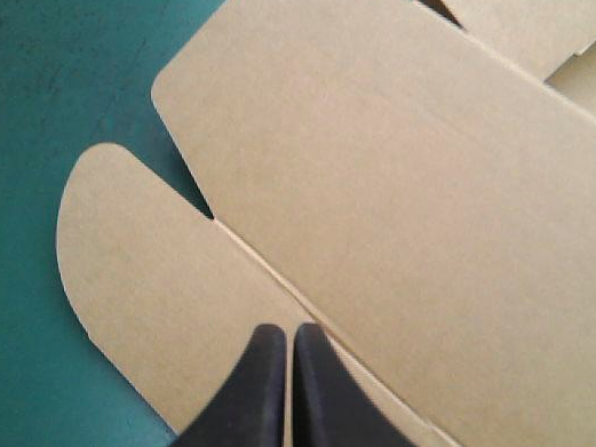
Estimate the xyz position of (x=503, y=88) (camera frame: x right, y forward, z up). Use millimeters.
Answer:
(112, 313, 74)

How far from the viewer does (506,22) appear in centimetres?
34.2

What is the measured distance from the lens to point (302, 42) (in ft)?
1.124

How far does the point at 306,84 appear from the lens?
0.337 meters

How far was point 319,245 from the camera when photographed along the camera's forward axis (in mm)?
319

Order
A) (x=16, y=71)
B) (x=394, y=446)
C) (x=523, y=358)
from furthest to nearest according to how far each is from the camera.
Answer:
(x=16, y=71) → (x=523, y=358) → (x=394, y=446)

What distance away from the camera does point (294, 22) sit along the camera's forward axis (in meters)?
0.346

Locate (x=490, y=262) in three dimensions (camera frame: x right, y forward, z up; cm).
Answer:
(9.9, 29.8, -2.0)

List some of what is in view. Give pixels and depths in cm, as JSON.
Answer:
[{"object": "box", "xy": [407, 185], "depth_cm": 31.4}]

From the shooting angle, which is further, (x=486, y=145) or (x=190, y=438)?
(x=486, y=145)

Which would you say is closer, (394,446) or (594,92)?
(394,446)

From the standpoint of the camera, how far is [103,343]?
0.327 meters

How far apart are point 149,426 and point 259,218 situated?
0.130 meters

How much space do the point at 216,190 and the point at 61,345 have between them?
0.421 ft

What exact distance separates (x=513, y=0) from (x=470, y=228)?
5.89 inches

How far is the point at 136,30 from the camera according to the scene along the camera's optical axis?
1.442ft

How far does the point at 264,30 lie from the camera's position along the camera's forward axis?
1.148ft

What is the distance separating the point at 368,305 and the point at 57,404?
0.595 feet
